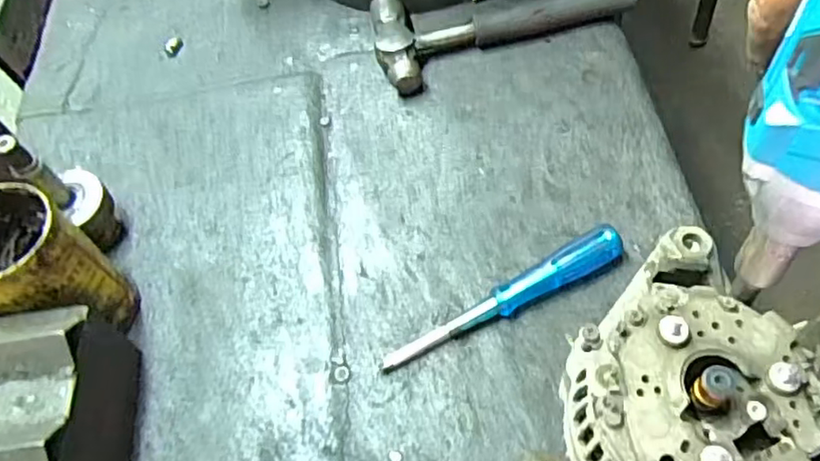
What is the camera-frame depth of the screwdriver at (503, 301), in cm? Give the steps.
Edge pixels: (380, 367), (620, 237)
Actual size across the view: about 19.7 cm
Size in the image = sqrt((620 - 380)^2 + (367 - 237)^2) = 273 px
Focal length: about 610 px
Distance = focal length * actual size / size in the image = 610 * 19.7 / 273 = 44.0 cm
